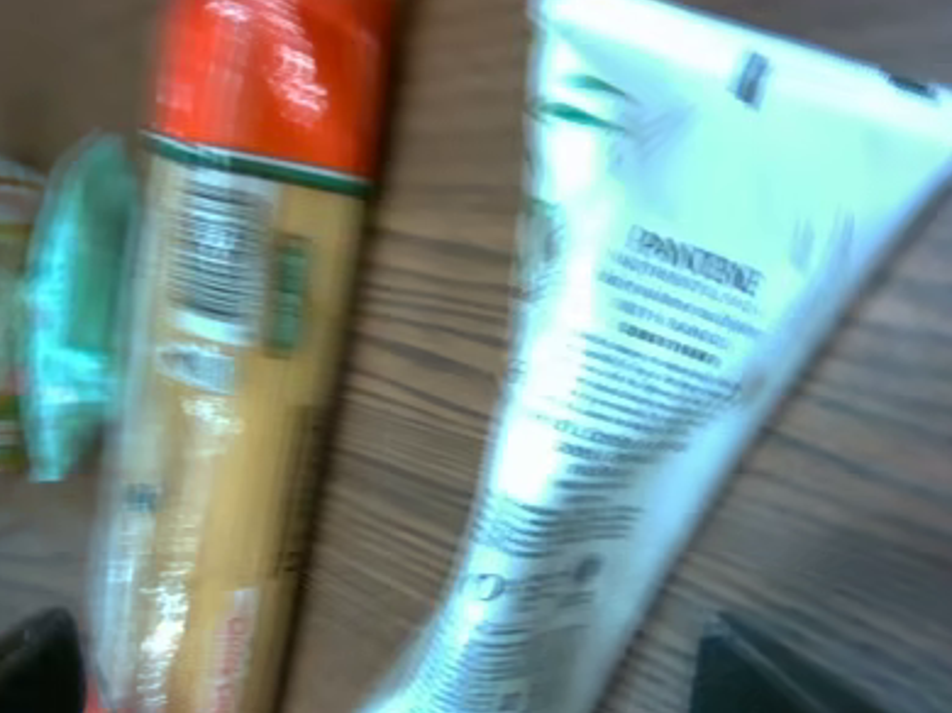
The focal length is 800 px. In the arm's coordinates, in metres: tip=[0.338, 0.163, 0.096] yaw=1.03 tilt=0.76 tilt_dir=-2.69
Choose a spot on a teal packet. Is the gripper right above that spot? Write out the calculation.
Teal packet: at (89, 218)
Spot straight below the gripper: (624, 531)
Gap right in the image ≈ -0.175 m
Gap up in the image ≈ 0.074 m
Image right, in the arm's axes = (cos(yaw), sin(yaw)) = (cos(1.03), sin(1.03)) = (0.515, 0.857)
Image up, in the arm's axes = (-sin(yaw), cos(yaw)) = (-0.857, 0.515)
Move = gap right × image right + gap up × image up = -0.175 × (0.515, 0.857) + 0.074 × (-0.857, 0.515) = (-0.154, -0.112) m
Target = tip + move = (0.338, 0.163) + (-0.154, -0.112) = (0.184, 0.051) m
Distance to move = √((-0.154)² + (-0.112)²) = 0.190 m
Lined up (within 0.02 m)? 0.190 ≥ 0.02, so no
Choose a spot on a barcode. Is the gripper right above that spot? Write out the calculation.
Barcode: at (220, 242)
Spot straight below the gripper: (624, 531)
Gap right in the image ≈ -0.109 m
Gap up in the image ≈ 0.062 m
Image right, in the arm's axes = (cos(yaw), sin(yaw)) = (cos(1.03), sin(1.03)) = (0.515, 0.857)
Image up, in the arm's axes = (-sin(yaw), cos(yaw)) = (-0.857, 0.515)
Move = gap right × image right + gap up × image up = -0.109 × (0.515, 0.857) + 0.062 × (-0.857, 0.515) = (-0.109, -0.061) m
Target = tip + move = (0.338, 0.163) + (-0.109, -0.061) = (0.229, 0.102) m
Distance to move = √((-0.109)² + (-0.061)²) = 0.125 m
Lined up (within 0.02 m)? 0.125 ≥ 0.02, so no
